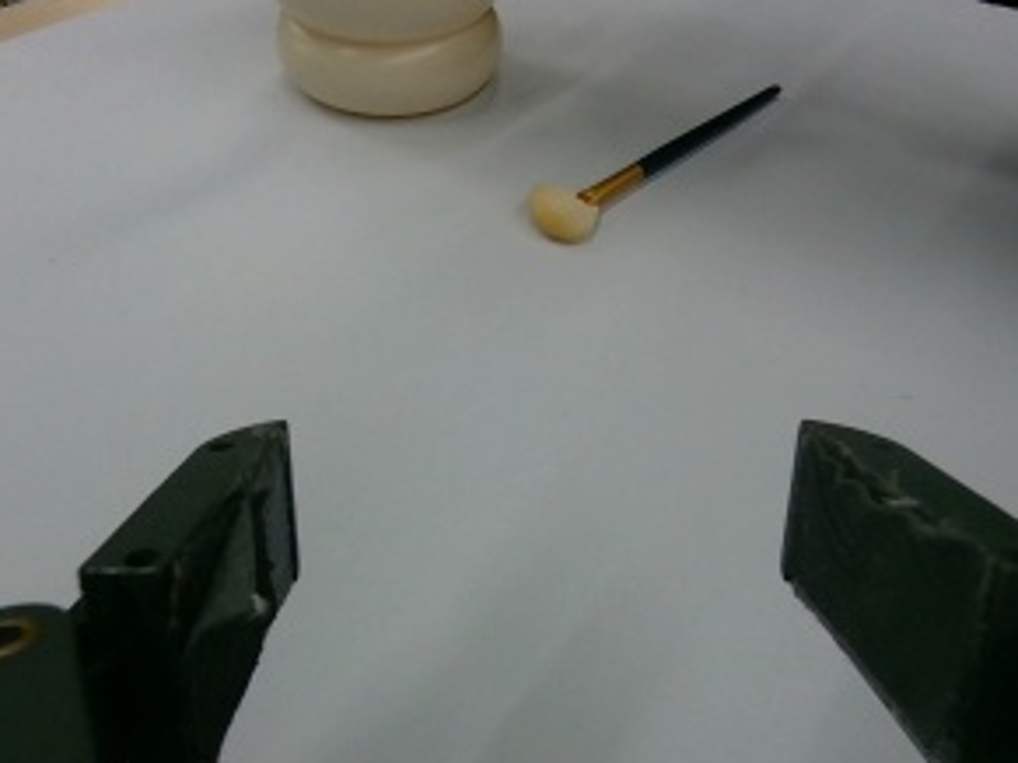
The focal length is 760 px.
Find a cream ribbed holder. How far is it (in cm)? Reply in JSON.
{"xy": [386, 57], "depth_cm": 31.4}
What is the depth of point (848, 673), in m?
0.18
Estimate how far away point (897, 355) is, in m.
0.25
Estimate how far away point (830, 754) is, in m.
0.17
